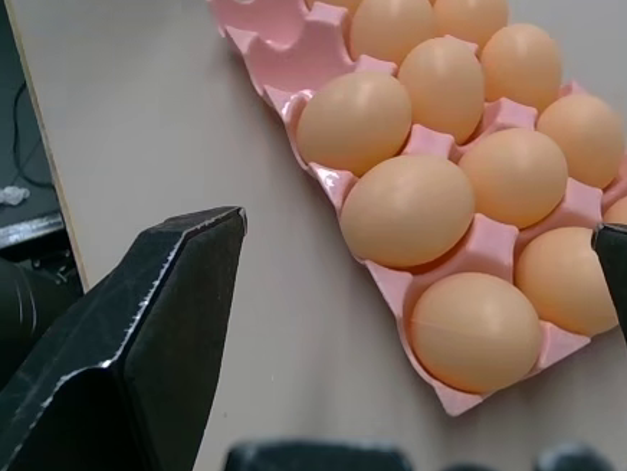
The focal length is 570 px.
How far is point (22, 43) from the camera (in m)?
0.28
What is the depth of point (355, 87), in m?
0.22
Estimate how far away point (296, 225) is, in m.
0.24
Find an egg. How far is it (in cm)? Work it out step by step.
Pixel: (476, 334)
Endpoints: (417, 357), (531, 307)
Size in pixels = sqrt((531 - 417)^2 + (357 - 307)^2) = 124 px
Real size: about 4.0 cm
Distance = focal length * real size / size in pixels = 570 * 4.0 / 124 = 18.4 cm
